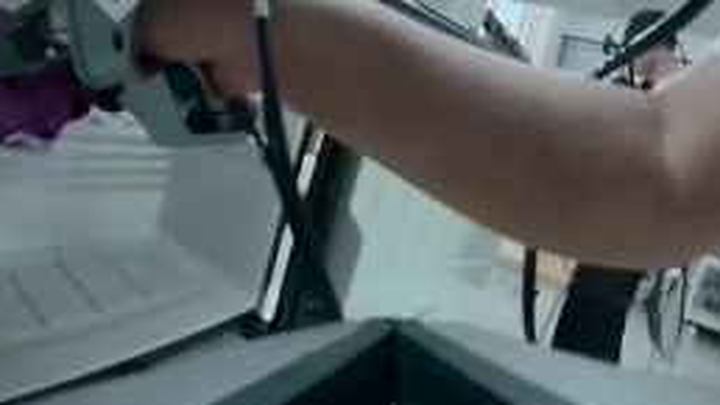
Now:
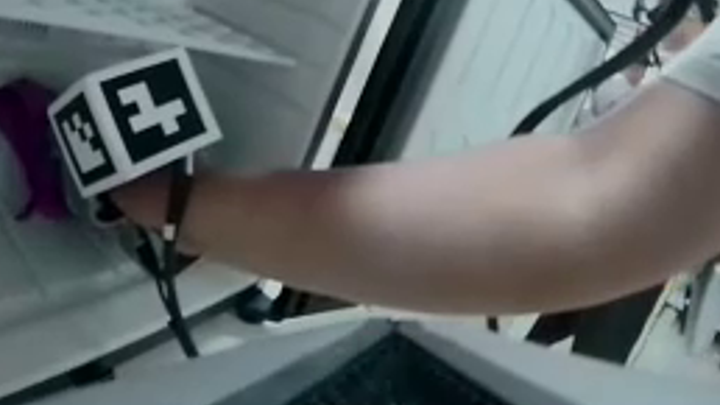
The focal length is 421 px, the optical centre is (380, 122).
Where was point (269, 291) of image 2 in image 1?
[266, 318]
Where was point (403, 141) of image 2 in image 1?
[350, 188]
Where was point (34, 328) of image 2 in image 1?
[94, 337]
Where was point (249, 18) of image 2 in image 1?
hidden
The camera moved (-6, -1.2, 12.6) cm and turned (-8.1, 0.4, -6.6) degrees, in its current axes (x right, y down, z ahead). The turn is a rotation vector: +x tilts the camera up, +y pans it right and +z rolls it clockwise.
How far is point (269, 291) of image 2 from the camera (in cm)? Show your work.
Match in image 1: (266, 318)
Lens distortion: too large to triangulate
Estimated depth ~ 36.8 cm
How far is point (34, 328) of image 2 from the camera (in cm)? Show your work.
Match in image 1: (94, 337)
Lens distortion: too large to triangulate
Estimated depth ~ 20.3 cm
